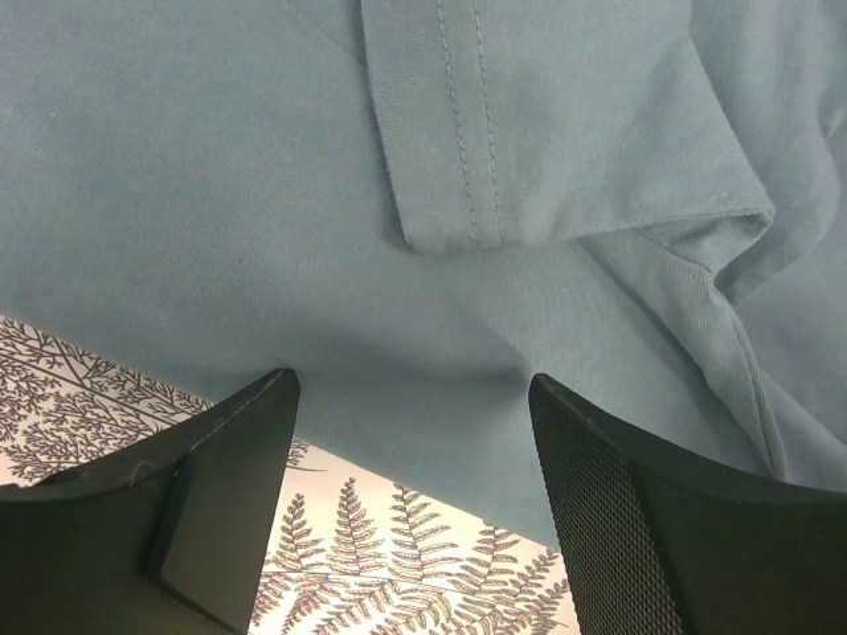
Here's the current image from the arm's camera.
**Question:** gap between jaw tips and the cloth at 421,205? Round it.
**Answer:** 2 inches.

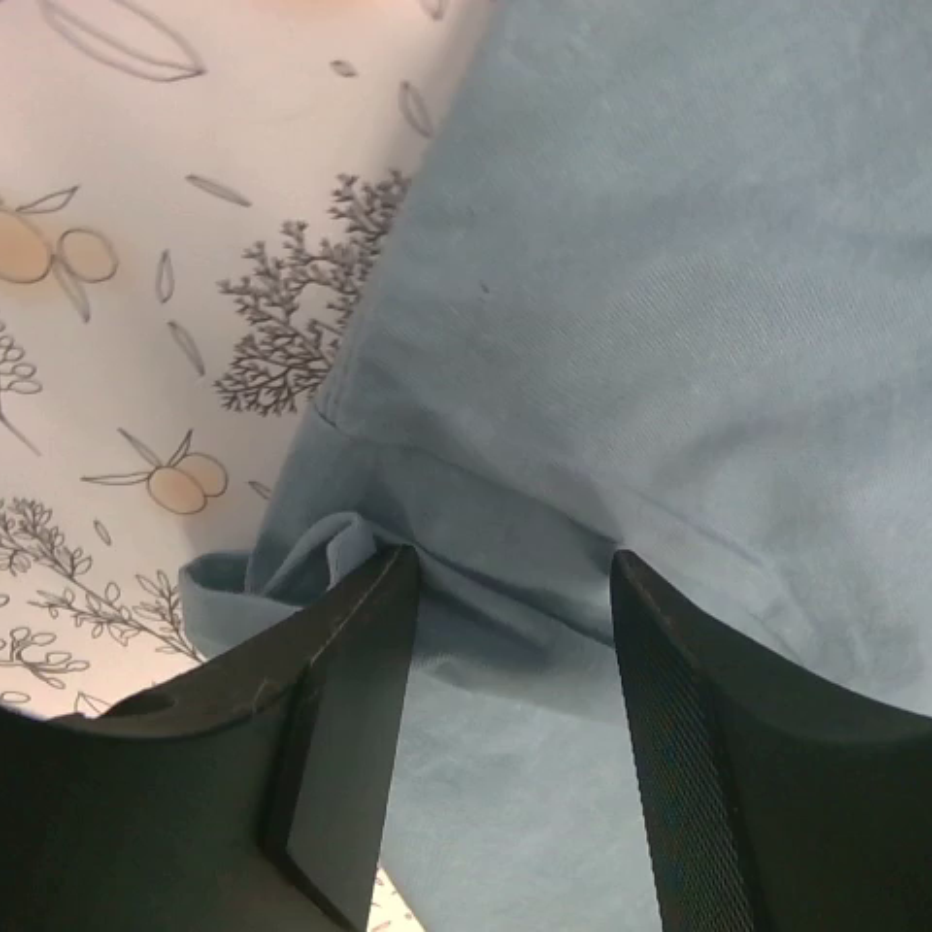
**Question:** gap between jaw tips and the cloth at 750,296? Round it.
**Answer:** 3 inches.

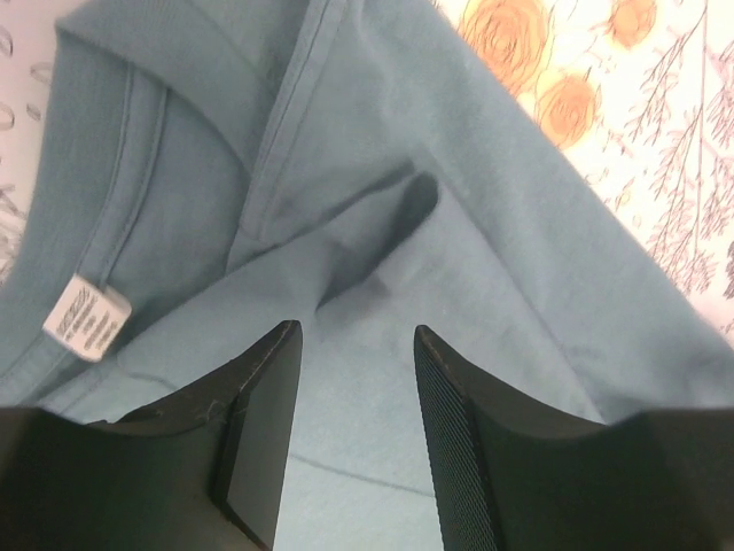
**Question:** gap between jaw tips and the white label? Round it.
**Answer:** 3 inches.

